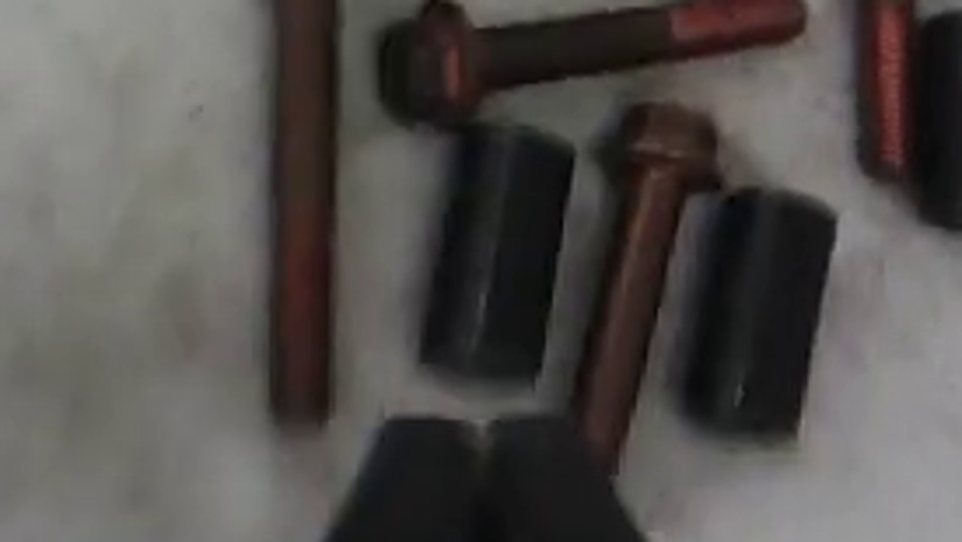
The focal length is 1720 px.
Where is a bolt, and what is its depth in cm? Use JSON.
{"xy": [634, 284], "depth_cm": 24.2}
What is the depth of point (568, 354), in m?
0.244
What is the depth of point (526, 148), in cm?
23.6
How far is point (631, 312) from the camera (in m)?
0.241
